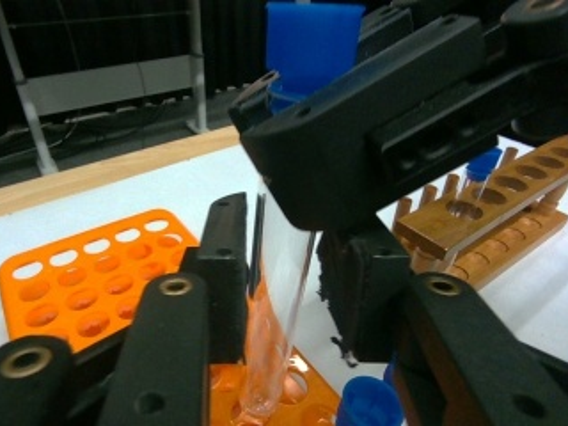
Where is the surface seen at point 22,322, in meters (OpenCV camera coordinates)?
(-0.147, 0.061, 0.202)

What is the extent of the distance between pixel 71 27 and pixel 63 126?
513 mm

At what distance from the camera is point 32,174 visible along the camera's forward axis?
5.210ft

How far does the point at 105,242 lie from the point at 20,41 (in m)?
1.723

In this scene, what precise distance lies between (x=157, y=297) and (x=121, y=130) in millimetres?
2133

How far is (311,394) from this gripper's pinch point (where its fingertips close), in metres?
0.107

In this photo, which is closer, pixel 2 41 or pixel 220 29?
pixel 2 41

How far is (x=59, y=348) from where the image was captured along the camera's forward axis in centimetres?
5.4

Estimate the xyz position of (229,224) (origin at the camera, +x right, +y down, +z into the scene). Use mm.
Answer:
(-12, 3, 86)

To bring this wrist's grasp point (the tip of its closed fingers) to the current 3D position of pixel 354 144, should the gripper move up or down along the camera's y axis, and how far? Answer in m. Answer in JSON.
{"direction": "up", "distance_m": 0.018}

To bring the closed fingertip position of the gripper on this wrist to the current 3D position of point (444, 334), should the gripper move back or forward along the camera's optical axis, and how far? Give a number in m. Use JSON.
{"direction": "back", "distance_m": 0.053}

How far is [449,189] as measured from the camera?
0.304 meters

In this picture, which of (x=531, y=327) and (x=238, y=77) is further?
(x=238, y=77)

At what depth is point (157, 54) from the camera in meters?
1.984

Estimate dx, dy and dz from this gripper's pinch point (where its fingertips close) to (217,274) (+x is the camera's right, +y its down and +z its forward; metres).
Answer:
(-0.013, 0.004, -0.039)

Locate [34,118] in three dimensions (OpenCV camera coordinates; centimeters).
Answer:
(-99.0, -37.8, 144.2)

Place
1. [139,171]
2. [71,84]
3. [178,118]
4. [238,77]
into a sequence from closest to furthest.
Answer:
[139,171] < [71,84] < [178,118] < [238,77]

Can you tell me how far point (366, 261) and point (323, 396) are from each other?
0.452ft

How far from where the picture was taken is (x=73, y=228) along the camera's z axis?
346mm

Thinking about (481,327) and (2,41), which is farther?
(2,41)

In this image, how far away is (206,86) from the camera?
2.362 meters

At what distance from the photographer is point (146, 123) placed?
2059 mm

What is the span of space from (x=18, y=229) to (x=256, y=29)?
7.797ft

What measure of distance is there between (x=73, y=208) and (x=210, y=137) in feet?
0.817

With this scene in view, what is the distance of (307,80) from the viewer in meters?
0.064

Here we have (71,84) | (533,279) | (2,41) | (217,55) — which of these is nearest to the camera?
(533,279)

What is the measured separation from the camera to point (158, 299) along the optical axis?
0.064 meters
